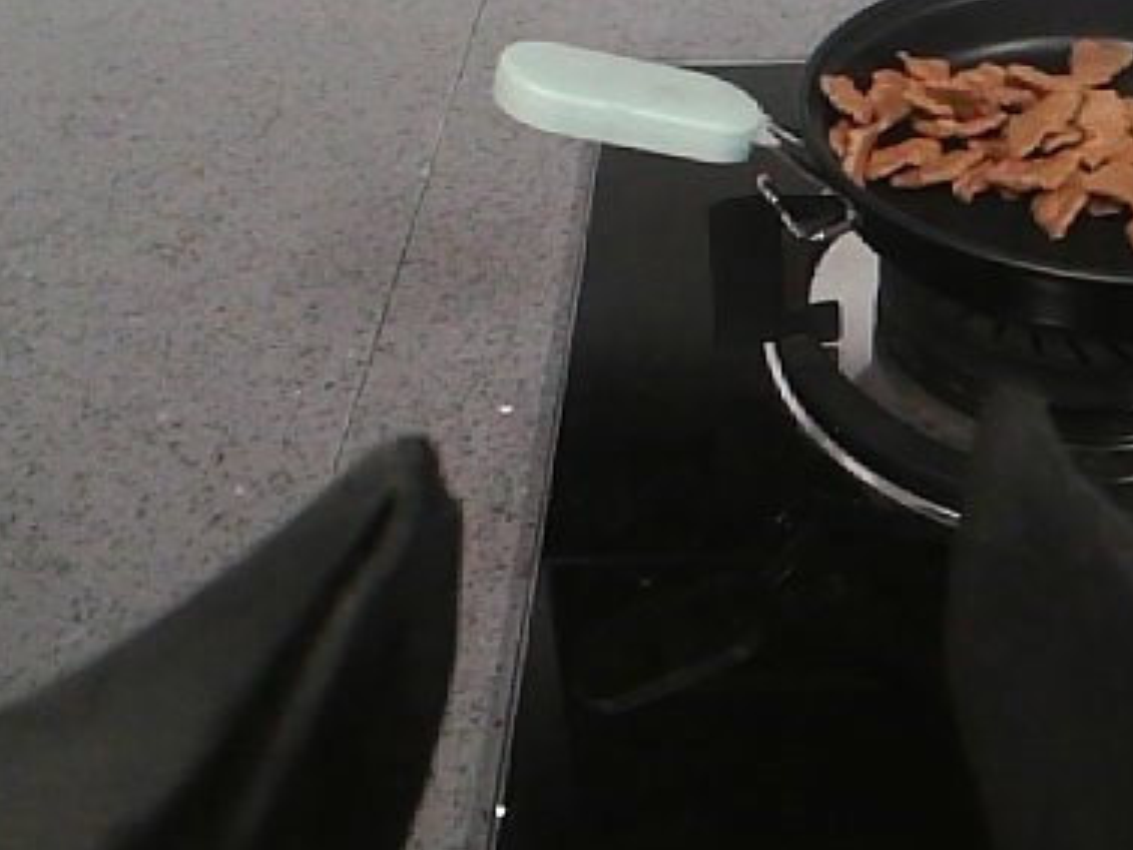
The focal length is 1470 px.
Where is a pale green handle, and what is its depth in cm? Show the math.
Position in the image: (563, 88)
Opposite edges: (498, 76), (760, 128)
Apparent size = √((760 - 498)² + (128 - 76)²) = 267 px
True size ≈ 6.4 cm
Distance = focal length · true size / apparent size = 1470 · 6.4 / 267 = 35.2 cm
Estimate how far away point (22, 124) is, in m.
0.561
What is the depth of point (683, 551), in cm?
37.6
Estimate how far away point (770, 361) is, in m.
0.426
